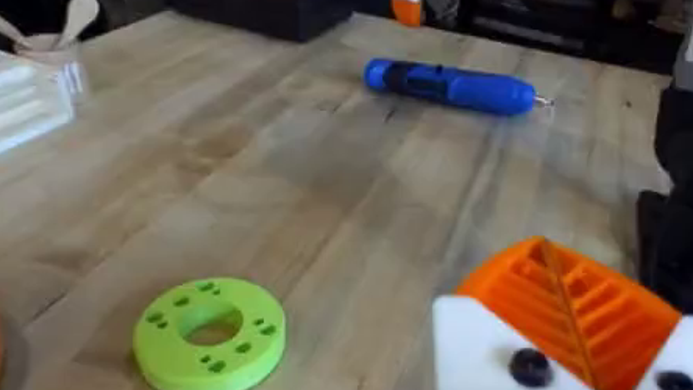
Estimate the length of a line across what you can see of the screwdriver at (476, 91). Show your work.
Real span ≈ 24.7 cm
Edge pixels: (363, 75), (552, 102)
Span in pixels = √((552 − 363)² + (102 − 75)²) = 191 px
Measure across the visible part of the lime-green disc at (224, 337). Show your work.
Real span ≈ 8.7 cm
Edge pixels: (133, 346), (285, 332)
Span in pixels = √((285 − 133)² + (346 − 332)²) = 153 px
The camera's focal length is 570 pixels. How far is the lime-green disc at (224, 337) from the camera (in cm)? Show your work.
Depth = focal length × real span / span in pixels = 570 × 8.7 / 153 = 32.4 cm
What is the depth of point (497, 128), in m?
0.660
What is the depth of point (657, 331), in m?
0.123
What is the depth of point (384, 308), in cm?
40.3
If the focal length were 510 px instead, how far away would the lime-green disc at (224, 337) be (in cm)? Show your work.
Depth = focal length × real span / span in pixels = 510 × 8.7 / 153 = 29.0 cm
